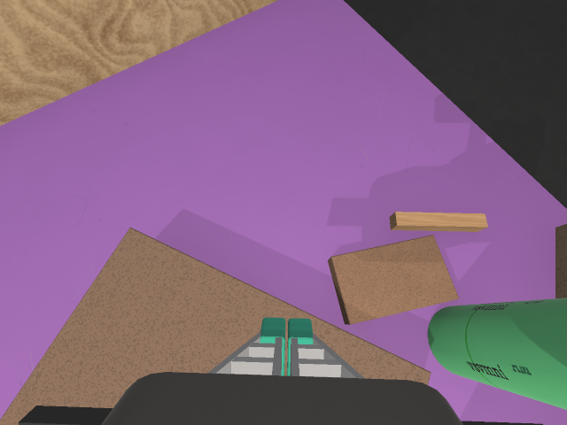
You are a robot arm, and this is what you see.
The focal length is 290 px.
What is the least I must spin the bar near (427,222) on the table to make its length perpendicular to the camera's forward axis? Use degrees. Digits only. 1
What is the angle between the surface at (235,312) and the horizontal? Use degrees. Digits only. 0
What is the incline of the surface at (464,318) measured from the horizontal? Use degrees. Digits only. 90
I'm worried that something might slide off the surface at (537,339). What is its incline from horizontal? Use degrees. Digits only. 90
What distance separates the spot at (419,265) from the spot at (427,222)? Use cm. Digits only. 4.2
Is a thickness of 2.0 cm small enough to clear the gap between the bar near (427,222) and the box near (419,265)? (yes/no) No
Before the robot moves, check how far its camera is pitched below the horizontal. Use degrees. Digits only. 70
